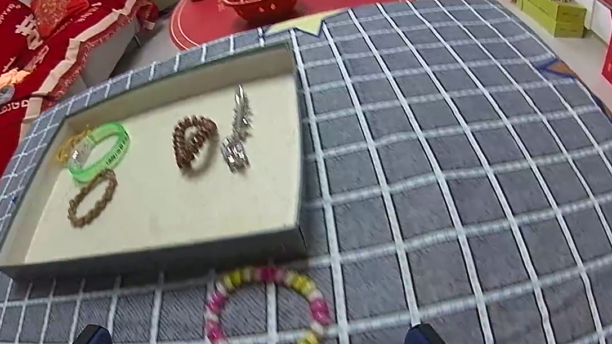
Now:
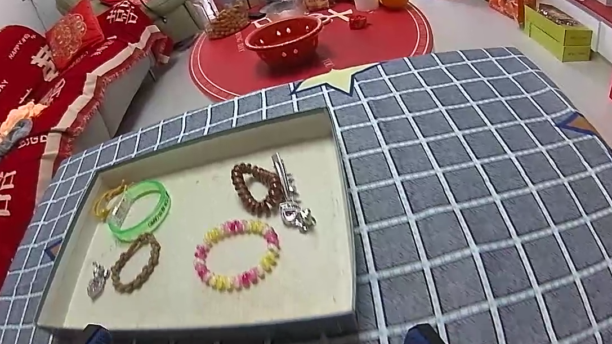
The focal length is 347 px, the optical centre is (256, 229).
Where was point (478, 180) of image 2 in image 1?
[447, 111]
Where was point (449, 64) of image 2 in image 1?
[423, 10]
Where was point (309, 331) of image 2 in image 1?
[254, 255]
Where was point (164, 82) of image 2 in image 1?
[149, 47]
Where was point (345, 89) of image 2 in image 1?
[314, 32]
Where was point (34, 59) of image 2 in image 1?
[19, 29]
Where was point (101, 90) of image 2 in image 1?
[83, 55]
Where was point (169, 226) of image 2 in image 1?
[126, 162]
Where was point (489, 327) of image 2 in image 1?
[457, 258]
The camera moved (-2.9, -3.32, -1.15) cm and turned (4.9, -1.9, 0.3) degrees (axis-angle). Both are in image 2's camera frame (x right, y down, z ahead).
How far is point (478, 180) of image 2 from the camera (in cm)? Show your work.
Match in image 1: (447, 111)
Lens distortion: too large to triangulate
Estimated depth: about 24.8 cm
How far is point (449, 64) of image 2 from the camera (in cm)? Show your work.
Match in image 1: (423, 10)
Lens distortion: too large to triangulate
Estimated depth: about 35.5 cm
